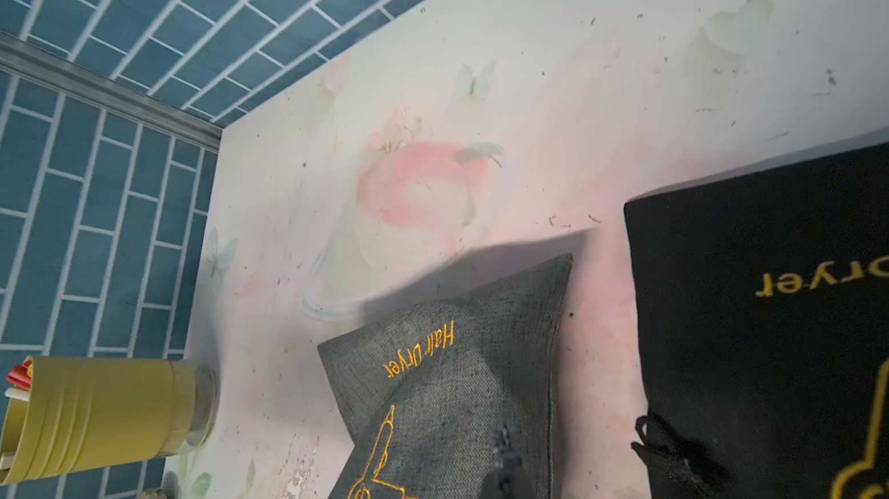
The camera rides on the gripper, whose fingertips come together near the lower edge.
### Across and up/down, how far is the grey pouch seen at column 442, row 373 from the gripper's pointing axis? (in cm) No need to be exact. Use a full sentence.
Aligning the claw with the grey pouch seen at column 442, row 373 in gripper coordinates takes 3 cm to the left and 5 cm down.

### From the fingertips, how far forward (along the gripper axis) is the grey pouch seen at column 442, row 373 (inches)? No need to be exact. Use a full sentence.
The forward offset of the grey pouch seen at column 442, row 373 from the gripper's fingertips along the gripper's pointing direction is 4 in.

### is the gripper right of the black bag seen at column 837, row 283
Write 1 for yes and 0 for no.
0

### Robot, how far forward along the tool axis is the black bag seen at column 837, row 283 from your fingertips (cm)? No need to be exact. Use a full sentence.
The forward offset of the black bag seen at column 837, row 283 from the gripper's fingertips along the gripper's pointing direction is 7 cm.

